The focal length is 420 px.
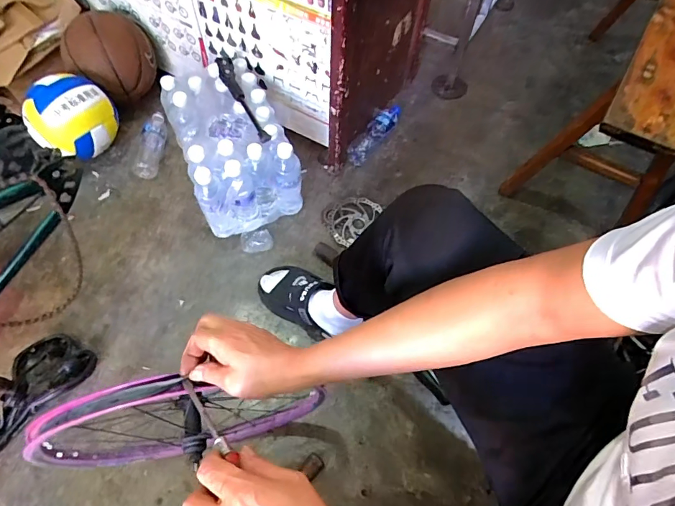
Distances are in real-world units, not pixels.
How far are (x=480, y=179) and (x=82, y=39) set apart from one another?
110.6 cm

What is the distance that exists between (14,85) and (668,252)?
1.462 m

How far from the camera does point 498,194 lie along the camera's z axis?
111.6cm

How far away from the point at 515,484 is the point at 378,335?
222mm

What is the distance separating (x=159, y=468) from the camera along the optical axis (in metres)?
0.795

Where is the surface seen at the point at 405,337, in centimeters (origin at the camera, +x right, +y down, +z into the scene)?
(6.7, 8.4, 41.7)

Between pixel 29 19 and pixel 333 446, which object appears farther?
pixel 29 19

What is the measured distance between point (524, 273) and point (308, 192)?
77.7 cm

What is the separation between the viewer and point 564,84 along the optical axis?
54.37 inches

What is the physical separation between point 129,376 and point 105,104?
676 millimetres

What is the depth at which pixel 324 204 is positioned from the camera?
1.080 m

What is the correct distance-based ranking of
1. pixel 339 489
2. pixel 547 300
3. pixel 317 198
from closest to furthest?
pixel 547 300 → pixel 339 489 → pixel 317 198

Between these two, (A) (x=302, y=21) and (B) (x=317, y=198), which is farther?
(B) (x=317, y=198)

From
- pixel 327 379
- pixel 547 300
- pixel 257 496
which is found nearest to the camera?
pixel 257 496

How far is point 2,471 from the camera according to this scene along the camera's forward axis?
0.784 m

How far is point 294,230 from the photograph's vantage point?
3.483 ft

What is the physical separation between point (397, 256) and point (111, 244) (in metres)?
0.814

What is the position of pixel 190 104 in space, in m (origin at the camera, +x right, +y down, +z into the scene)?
(-0.363, -0.365, 1.027)

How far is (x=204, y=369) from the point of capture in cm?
46.3

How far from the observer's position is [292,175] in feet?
3.140

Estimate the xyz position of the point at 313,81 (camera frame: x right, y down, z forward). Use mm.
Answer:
(-59, -408, 999)

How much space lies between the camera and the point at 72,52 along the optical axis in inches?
42.33

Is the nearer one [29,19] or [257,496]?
[257,496]
